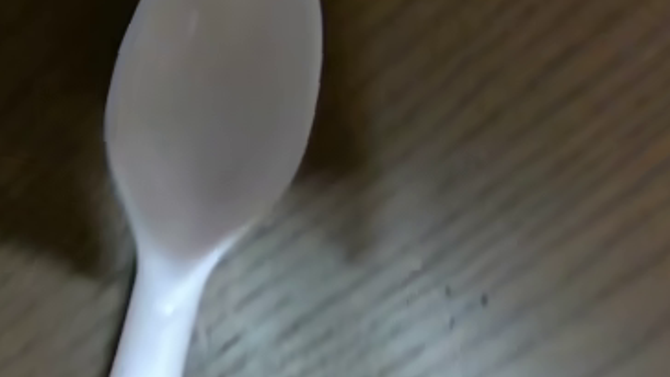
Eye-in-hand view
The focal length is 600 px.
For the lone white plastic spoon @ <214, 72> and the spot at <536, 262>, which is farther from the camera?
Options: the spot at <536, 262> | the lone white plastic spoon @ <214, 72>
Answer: the spot at <536, 262>
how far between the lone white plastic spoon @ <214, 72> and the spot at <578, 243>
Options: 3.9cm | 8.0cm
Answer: 8.0cm
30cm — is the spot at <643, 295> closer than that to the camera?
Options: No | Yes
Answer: Yes
